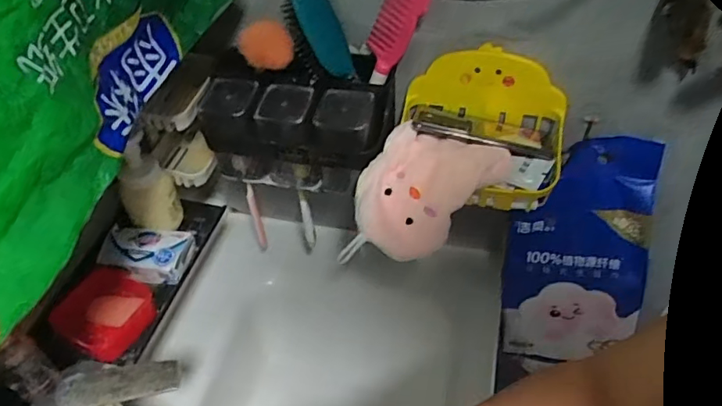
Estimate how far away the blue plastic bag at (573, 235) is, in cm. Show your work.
Opposite edges: (593, 138), (562, 361)
True span ≈ 31.1 cm
Span in pixels = √((593 - 562)² + (361 - 138)²) = 225 px
Focal length ≈ 550 px
Depth = focal length × true span / span in pixels = 550 × 31.1 / 225 = 76.0 cm
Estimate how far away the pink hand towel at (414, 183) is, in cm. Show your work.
Opposite edges: (338, 262), (509, 153)
True span ≈ 22.5 cm
Span in pixels = √((509 - 338)² + (262 - 153)²) = 203 px
Depth = focal length × true span / span in pixels = 550 × 22.5 / 203 = 61.0 cm
